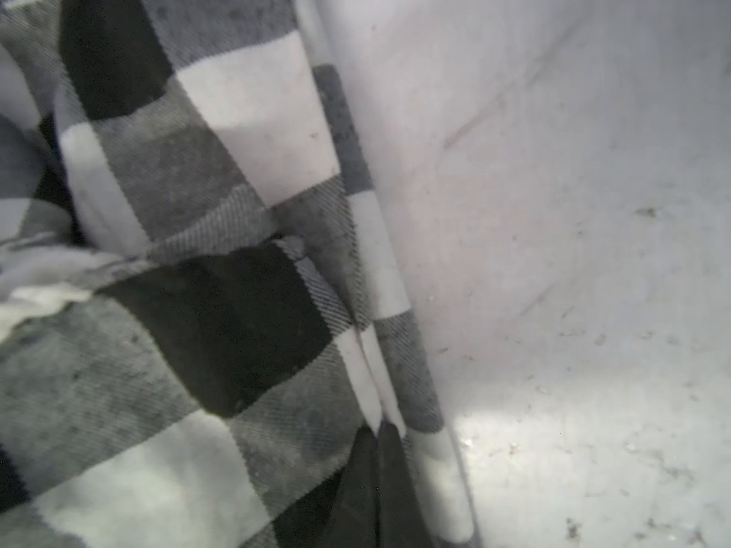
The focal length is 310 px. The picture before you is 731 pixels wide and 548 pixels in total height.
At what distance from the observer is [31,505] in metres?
0.067

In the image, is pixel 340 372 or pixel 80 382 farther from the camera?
pixel 340 372

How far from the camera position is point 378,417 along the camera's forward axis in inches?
3.64

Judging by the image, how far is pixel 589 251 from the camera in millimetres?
88

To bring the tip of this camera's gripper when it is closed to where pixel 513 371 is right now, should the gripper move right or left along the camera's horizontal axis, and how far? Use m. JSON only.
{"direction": "right", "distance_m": 0.046}

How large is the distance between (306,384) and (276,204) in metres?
0.050

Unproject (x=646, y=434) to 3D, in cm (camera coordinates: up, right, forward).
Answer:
(-4.6, 8.6, 9.2)

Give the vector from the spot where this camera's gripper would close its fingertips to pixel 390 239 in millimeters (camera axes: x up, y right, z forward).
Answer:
(59, 6, 5)

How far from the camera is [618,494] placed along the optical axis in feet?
0.318

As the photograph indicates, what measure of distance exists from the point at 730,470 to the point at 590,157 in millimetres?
97

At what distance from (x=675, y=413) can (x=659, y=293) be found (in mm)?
35

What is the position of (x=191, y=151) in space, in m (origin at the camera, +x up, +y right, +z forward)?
(0.033, -0.049, 0.088)

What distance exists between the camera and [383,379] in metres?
0.094

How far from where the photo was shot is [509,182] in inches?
3.55

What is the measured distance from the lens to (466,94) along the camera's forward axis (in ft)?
0.293

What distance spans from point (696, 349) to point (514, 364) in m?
0.050

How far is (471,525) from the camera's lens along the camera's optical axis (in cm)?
10.7

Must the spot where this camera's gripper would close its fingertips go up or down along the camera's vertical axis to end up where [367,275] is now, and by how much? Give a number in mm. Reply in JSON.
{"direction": "up", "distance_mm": 48}

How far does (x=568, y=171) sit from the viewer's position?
0.087m

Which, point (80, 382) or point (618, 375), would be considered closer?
point (80, 382)

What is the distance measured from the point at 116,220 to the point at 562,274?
133mm

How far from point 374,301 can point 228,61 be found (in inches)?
2.91

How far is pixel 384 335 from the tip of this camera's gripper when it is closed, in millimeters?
31

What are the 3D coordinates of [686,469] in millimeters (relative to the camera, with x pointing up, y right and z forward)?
(-56, 98, 91)

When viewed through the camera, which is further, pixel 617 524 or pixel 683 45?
pixel 617 524
